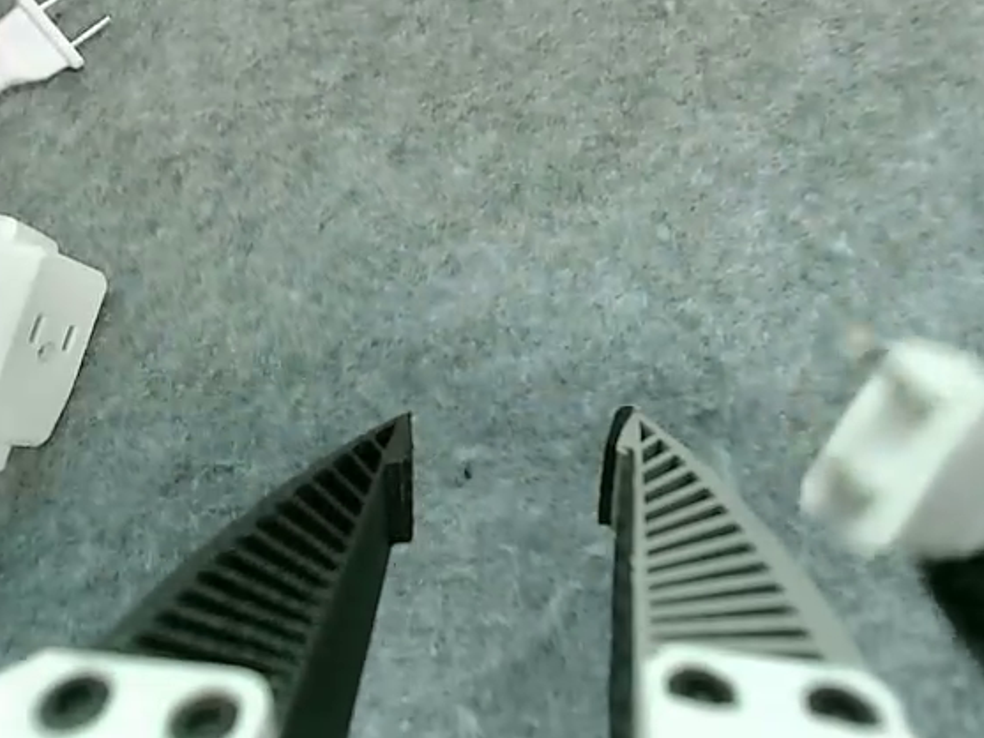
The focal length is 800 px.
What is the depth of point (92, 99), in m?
0.24
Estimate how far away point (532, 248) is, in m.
0.20
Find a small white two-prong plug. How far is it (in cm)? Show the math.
Location: (29, 48)
Opposite edges: (7, 13), (35, 81)
Size in pixels = sqrt((35 - 7)^2 + (81 - 13)^2) = 74 px
True size ≈ 2.0 cm
Distance = focal length * true size / size in pixels = 800 * 2.0 / 74 = 21.6 cm
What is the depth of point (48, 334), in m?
0.20
